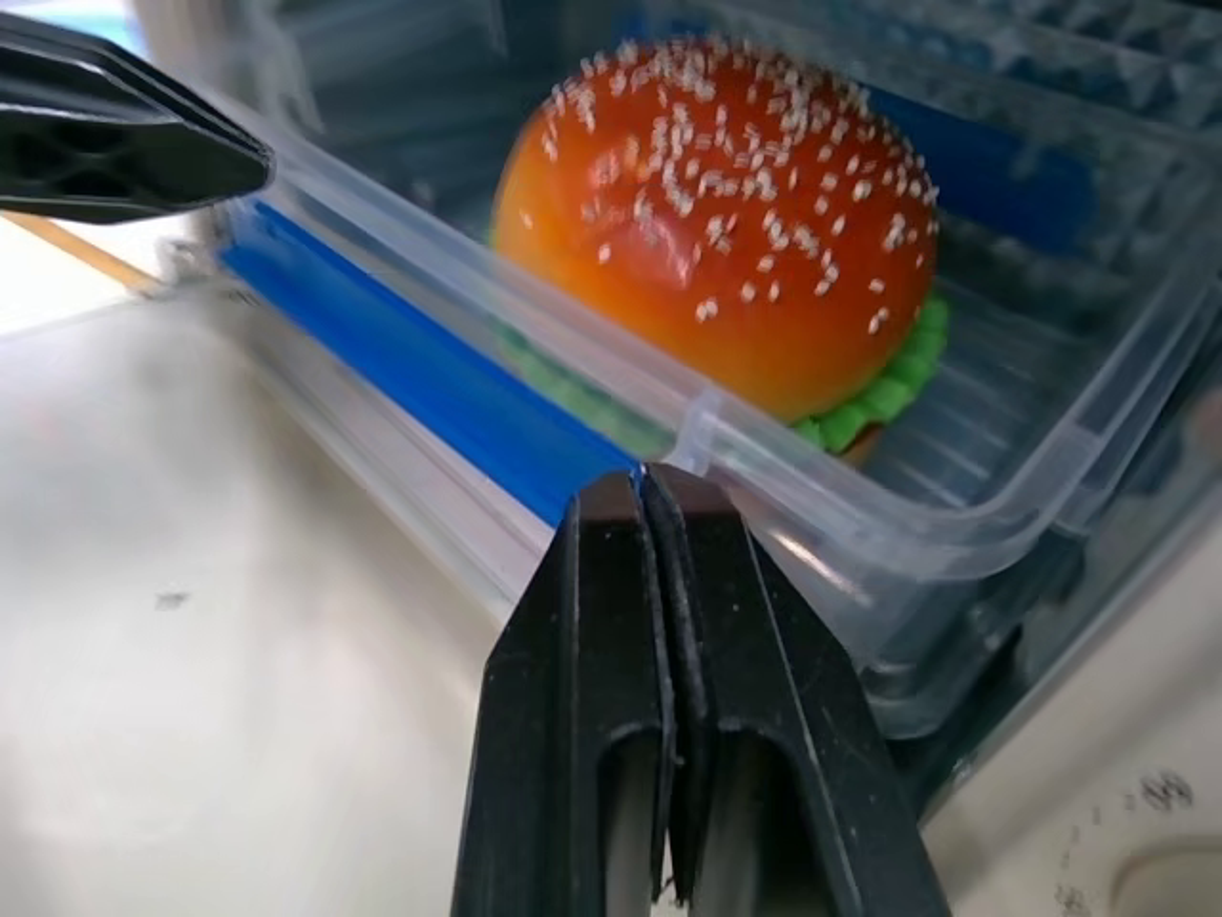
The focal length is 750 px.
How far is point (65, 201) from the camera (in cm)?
13.1
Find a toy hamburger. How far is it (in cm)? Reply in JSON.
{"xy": [715, 191], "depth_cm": 15.1}
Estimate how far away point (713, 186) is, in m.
0.152
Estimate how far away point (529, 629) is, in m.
0.068
